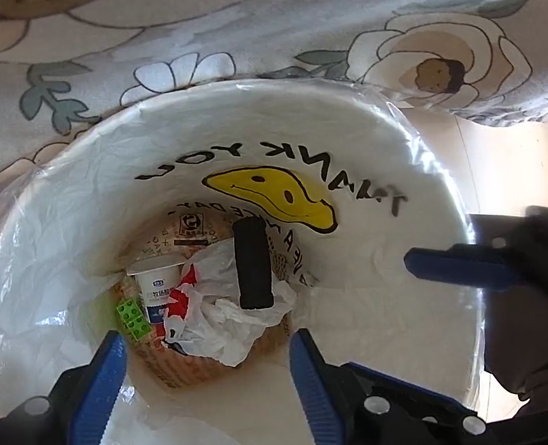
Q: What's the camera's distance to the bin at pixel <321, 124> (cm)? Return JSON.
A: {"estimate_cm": 16.7}
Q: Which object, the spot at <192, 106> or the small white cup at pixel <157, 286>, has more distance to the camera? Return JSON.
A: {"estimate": "small white cup at pixel <157, 286>"}
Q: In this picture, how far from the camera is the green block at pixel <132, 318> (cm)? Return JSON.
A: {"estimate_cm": 33.6}
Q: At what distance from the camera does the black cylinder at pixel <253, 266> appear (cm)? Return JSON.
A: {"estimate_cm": 32.7}
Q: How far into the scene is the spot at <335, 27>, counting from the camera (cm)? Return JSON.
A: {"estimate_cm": 10.0}
